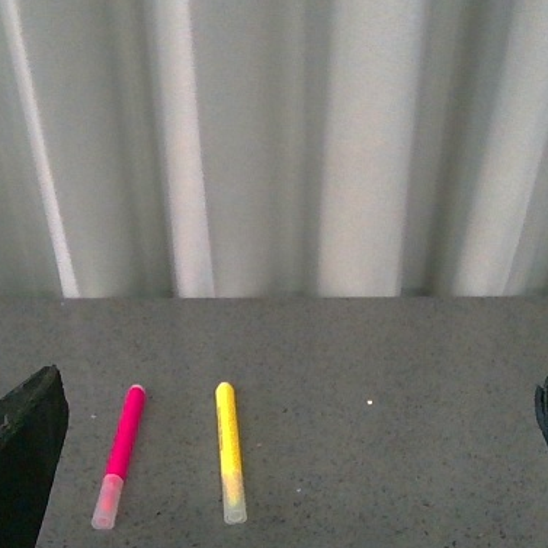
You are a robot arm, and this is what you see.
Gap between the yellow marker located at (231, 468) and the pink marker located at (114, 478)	6 cm
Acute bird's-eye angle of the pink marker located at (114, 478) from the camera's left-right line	89 degrees
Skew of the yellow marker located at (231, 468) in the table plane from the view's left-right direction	83 degrees
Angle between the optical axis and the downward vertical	60 degrees
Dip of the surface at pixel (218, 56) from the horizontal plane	86 degrees
